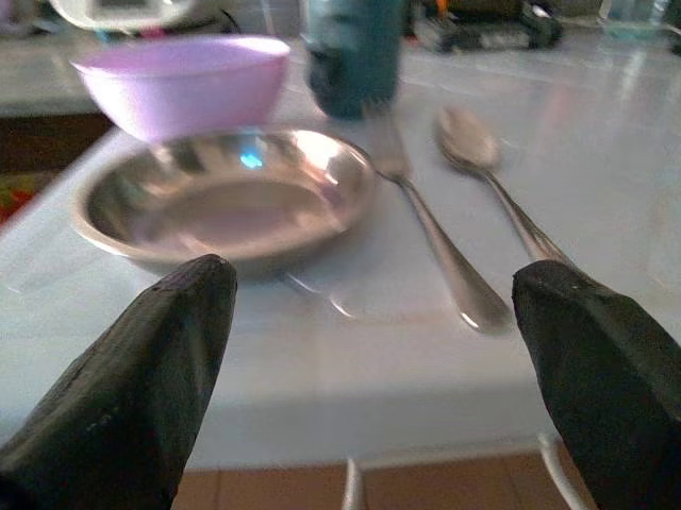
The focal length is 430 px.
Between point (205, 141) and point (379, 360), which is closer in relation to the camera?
point (379, 360)

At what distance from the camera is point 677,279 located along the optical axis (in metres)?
0.186

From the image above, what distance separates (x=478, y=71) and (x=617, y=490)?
1.718ft

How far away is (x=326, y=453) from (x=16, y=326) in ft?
0.425

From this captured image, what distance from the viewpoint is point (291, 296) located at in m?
0.178

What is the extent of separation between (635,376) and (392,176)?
0.211m

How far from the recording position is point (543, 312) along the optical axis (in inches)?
3.39

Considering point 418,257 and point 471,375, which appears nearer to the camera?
point 471,375

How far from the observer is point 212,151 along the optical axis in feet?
0.854

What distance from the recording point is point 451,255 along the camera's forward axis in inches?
7.79

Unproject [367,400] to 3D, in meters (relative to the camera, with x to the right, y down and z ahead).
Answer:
(0.009, 0.050, 0.143)

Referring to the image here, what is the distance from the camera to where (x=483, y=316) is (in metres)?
0.164

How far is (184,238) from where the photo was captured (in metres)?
0.218

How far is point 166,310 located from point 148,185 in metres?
0.192

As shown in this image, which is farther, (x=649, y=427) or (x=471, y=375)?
(x=471, y=375)

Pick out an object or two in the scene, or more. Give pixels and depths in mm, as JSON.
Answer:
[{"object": "plate", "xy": [225, 196], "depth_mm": 249}]

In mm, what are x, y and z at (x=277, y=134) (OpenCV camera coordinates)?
(-38, -70, 263)

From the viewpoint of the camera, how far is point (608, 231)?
21.8 centimetres
